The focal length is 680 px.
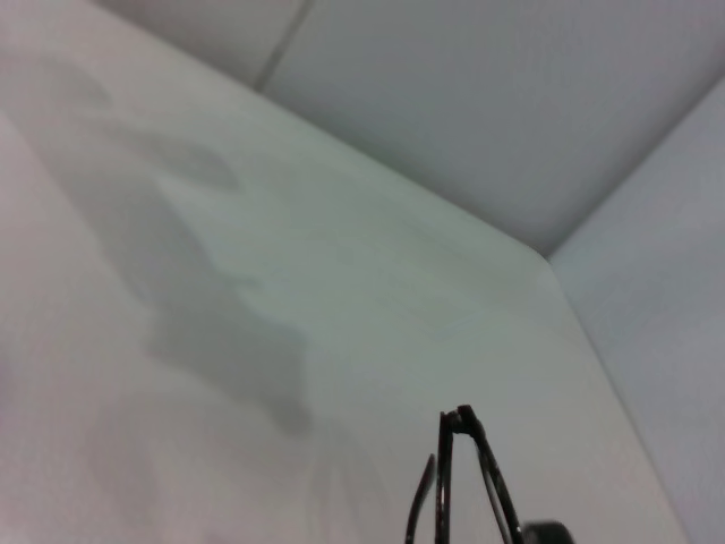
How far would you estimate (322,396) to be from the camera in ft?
1.28

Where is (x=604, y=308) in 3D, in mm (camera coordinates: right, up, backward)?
(228, -34, -673)

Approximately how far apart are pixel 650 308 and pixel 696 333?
0.183 feet

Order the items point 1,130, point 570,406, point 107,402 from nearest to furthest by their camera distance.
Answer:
1. point 107,402
2. point 1,130
3. point 570,406

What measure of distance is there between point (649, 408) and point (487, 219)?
0.892ft

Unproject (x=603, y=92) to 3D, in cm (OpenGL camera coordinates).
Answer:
(22.9, 17.9, -68.1)

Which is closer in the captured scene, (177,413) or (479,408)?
(177,413)

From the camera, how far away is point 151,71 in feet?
1.86

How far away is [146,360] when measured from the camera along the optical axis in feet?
1.10

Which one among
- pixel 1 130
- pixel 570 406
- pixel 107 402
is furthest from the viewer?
pixel 570 406

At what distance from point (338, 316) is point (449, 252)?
214mm

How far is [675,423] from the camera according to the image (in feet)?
1.84

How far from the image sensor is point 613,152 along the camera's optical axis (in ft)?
2.35

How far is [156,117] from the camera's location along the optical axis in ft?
1.71

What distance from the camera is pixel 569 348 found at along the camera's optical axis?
643mm

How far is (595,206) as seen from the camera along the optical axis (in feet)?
2.45

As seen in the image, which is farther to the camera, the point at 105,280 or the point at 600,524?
the point at 600,524

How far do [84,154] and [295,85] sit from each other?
0.932 feet

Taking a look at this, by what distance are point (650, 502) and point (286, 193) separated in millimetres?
370

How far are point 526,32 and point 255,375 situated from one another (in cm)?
44.7

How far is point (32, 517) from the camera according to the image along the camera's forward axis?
0.827ft

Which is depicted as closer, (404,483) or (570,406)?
(404,483)

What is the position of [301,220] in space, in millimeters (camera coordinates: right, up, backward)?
(-53, 42, -533)
